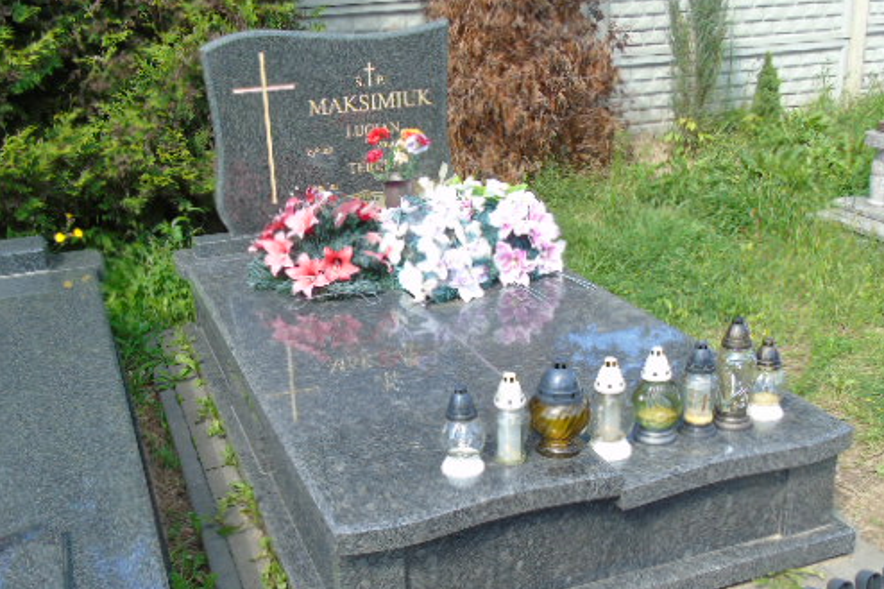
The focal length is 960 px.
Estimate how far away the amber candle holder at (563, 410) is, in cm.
226.1
